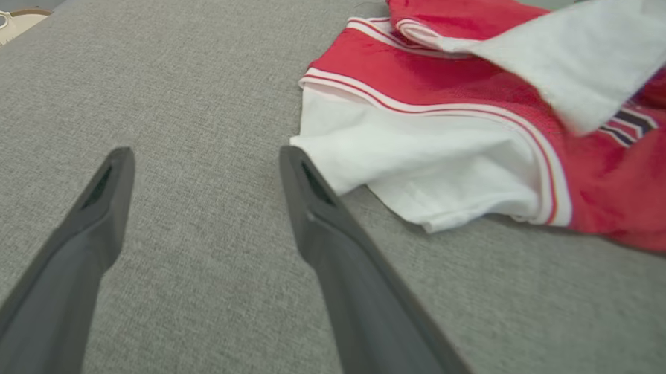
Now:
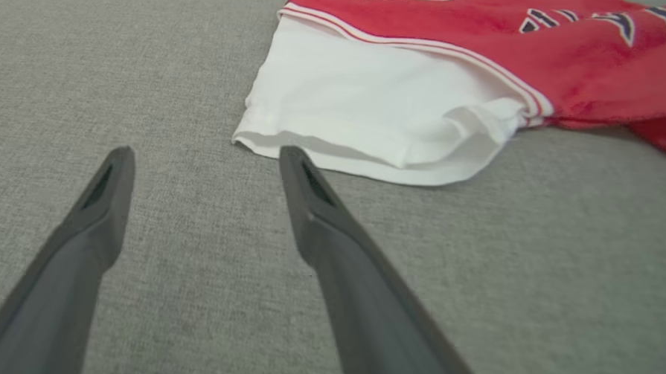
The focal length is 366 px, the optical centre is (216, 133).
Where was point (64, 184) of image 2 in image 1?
[249, 113]
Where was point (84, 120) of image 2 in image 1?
[258, 73]
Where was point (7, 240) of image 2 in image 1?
[212, 141]
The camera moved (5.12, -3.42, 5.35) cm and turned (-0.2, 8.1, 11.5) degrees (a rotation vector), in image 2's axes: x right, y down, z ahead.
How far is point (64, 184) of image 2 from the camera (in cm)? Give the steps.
Same point in image 1: (249, 113)
Lens distortion: small
With the camera's turn undone = (249, 113) rotated by (0.2, -8.1, -11.5) degrees = (193, 111)
Parallax in x = 193 - 64 = 129 px
Pixels from centre = 193 - 216 = -23 px
Depth = (focal length * move right - pixels from centre * move ahead) / parallax = (366 * 5.12 - (-23) * 5.35) / 129 = (1873.92 - (-123.05)) / 129 = 1996.97 / 129 = 15.5 cm
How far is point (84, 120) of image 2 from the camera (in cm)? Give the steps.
Same point in image 1: (258, 73)
Lens distortion: small
With the camera's turn undone = (258, 73) rotated by (0.2, -8.1, -11.5) degrees = (194, 70)
Parallax in x = 194 - 84 = 110 px
Pixels from centre = 194 - 216 = -22 px
Depth = (focal length * move right - pixels from centre * move ahead) / parallax = (366 * 5.12 - (-22) * 5.35) / 110 = (1873.92 - (-117.7)) / 110 = 1991.62 / 110 = 18.1 cm
